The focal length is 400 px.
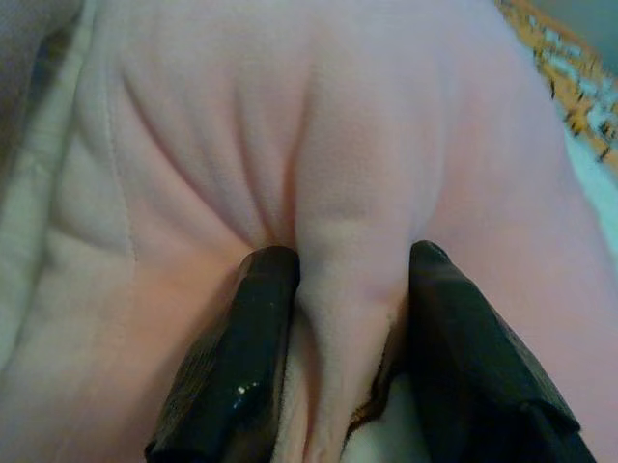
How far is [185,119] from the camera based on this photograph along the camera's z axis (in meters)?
0.10

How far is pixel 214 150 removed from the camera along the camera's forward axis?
0.312 ft

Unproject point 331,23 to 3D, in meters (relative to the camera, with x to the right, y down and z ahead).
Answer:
(0.005, -0.047, 0.088)

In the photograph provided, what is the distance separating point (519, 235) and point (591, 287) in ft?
0.08

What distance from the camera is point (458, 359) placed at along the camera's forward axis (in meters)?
0.06

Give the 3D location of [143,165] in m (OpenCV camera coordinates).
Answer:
(-0.041, -0.017, 0.097)

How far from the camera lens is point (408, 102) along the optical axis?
89 mm

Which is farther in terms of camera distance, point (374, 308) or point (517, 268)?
point (517, 268)

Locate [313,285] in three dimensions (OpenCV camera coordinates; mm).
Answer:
(1, 10, 76)

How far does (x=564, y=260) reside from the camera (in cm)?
11.6

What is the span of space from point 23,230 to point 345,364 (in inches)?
4.12

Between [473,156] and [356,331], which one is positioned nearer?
[356,331]

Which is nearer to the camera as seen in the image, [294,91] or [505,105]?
[294,91]

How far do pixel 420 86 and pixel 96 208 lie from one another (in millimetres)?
85

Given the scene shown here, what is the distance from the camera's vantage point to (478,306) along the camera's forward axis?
6.7 cm

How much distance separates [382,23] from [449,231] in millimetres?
56

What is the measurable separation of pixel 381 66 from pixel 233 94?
0.115ft

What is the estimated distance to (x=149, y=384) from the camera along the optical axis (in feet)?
0.29

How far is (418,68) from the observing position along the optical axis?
0.308ft

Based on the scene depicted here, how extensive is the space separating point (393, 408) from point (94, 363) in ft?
0.21

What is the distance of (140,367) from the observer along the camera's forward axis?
0.292ft
